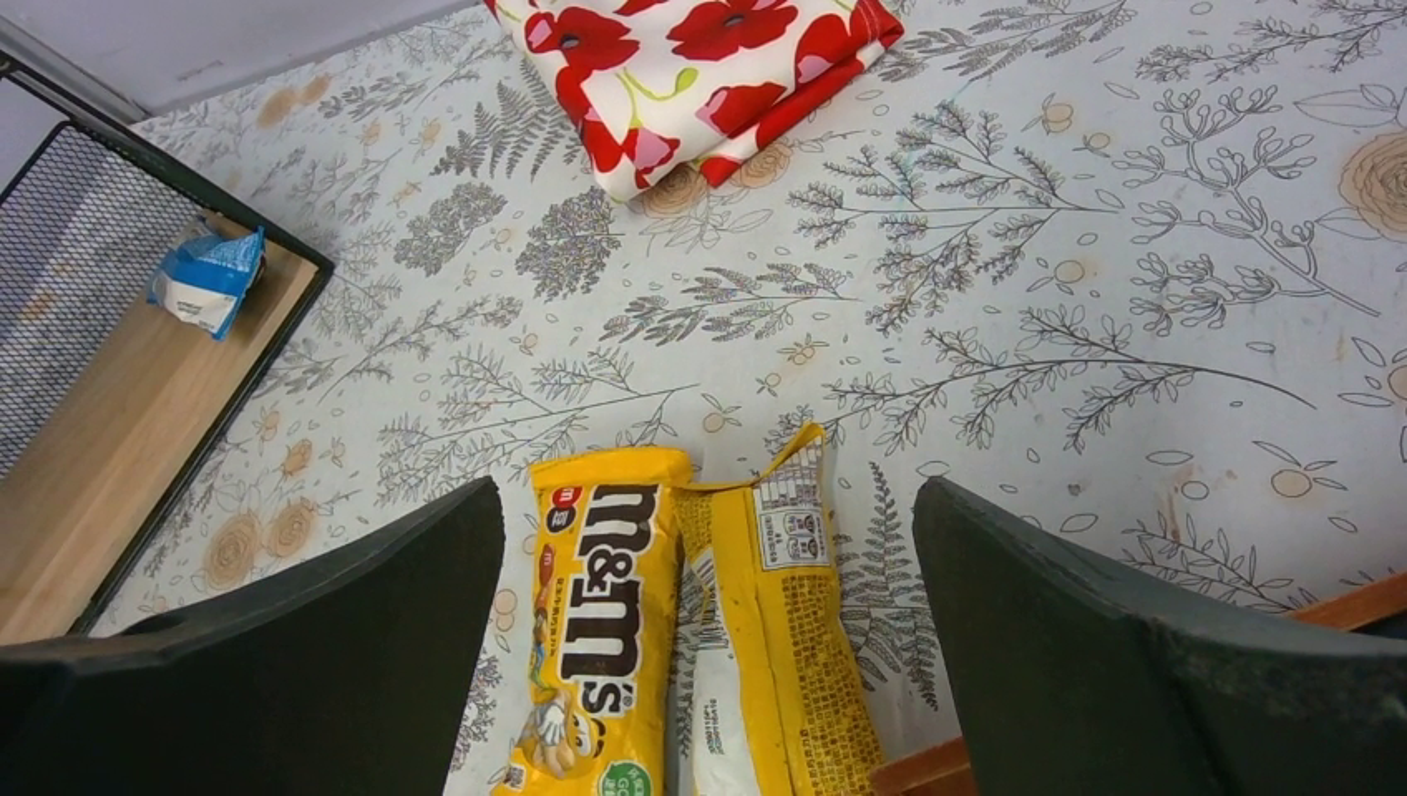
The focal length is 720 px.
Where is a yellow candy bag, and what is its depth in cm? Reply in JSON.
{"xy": [588, 750], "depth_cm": 22.0}
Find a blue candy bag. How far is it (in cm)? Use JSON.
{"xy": [203, 277], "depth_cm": 39.2}
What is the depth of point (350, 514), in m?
0.334
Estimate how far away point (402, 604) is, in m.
0.102
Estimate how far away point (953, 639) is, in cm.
12.5
